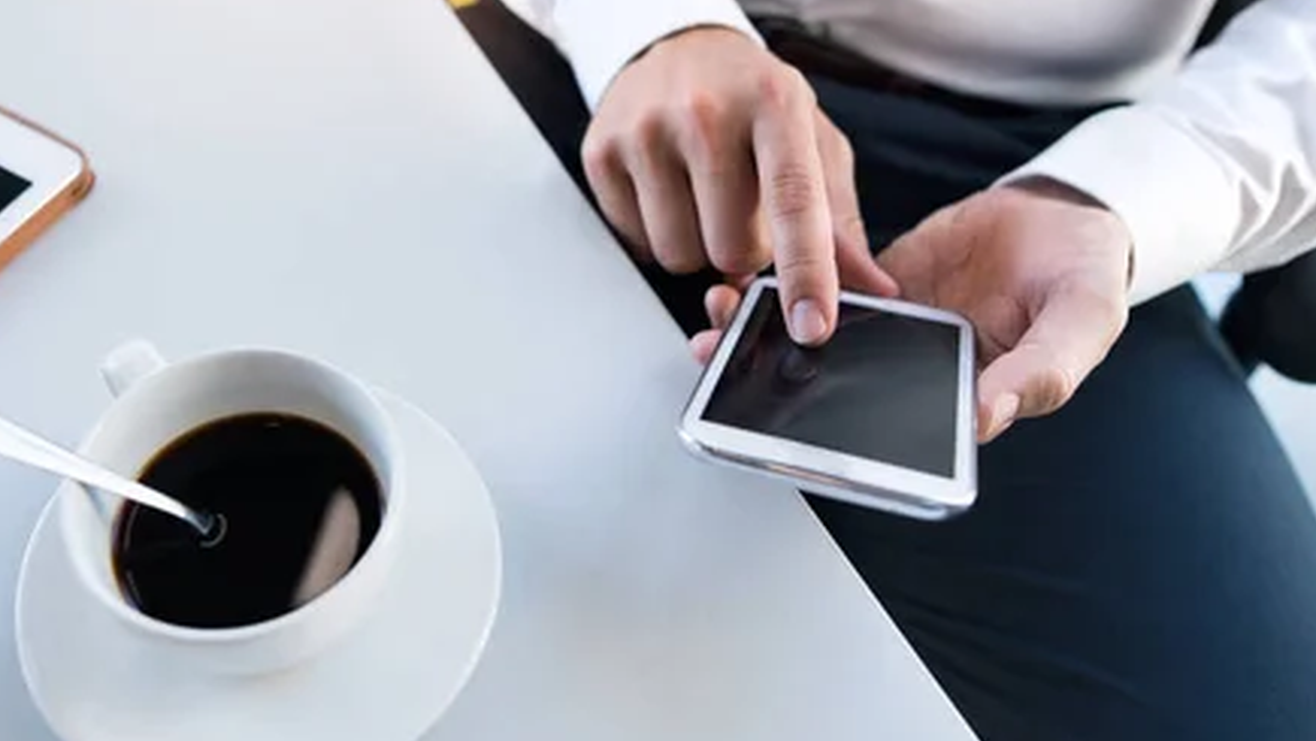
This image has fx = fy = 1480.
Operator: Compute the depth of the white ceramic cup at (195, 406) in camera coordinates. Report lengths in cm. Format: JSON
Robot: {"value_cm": 48.1}
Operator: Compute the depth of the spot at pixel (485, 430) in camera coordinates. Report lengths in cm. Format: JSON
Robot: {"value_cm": 53.3}
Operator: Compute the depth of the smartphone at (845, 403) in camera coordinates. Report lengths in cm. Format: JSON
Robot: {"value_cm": 52.7}
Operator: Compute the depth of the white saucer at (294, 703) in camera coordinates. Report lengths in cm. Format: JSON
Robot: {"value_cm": 45.8}
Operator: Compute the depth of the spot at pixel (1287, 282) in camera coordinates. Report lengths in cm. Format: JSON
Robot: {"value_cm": 74.5}
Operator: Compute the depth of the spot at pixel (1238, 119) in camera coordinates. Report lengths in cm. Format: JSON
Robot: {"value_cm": 67.3}
